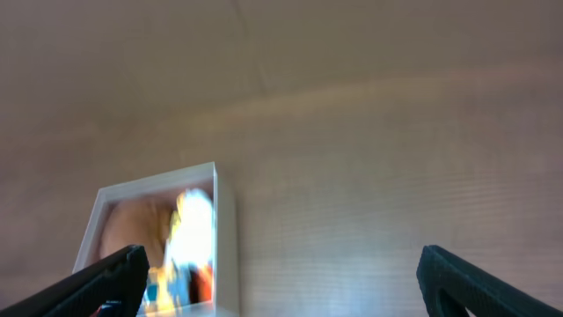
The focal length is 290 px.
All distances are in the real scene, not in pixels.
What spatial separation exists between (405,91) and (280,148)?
268mm

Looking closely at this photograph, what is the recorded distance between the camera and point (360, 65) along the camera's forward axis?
1.893 ft

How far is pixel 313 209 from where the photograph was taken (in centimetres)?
44.4

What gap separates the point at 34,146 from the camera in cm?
71.8

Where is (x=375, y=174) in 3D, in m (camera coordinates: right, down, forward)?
(0.154, 0.028, 0.456)

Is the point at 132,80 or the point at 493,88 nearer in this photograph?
the point at 493,88

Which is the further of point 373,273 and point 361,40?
point 361,40

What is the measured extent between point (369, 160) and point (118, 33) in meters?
0.515

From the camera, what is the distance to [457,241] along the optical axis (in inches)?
14.54

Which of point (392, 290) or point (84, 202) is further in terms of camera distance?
point (84, 202)

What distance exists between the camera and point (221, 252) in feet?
1.171

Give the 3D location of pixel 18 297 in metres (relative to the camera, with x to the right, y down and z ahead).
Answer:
(-0.426, 0.229, 0.464)

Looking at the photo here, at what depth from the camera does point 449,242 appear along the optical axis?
0.371 meters

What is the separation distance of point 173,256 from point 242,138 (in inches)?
10.39

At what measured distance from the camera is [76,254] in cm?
49.0

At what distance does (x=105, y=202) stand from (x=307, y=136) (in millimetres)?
352

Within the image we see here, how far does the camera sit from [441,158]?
0.447 m

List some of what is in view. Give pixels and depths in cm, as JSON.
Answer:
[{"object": "container", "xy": [227, 238], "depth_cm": 39.3}]
